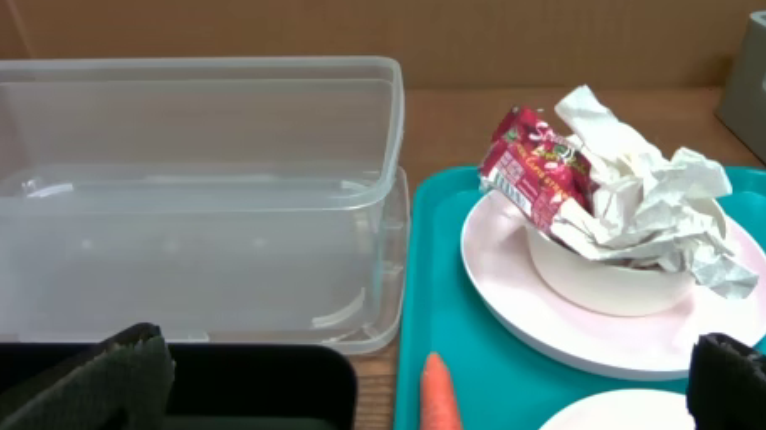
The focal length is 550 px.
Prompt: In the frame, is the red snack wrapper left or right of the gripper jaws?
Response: Right

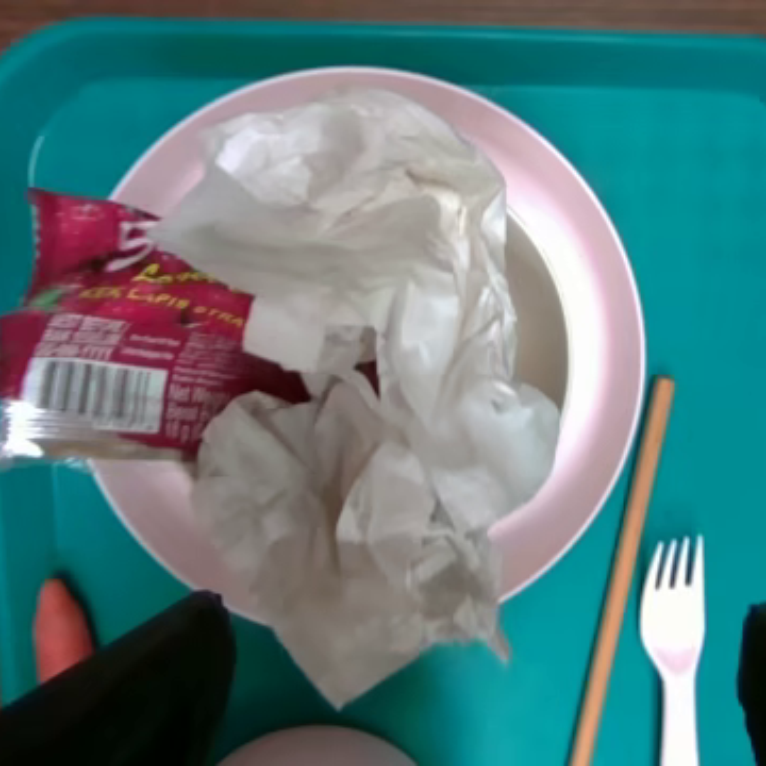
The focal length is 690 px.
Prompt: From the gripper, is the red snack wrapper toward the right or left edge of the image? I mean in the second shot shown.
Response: Left

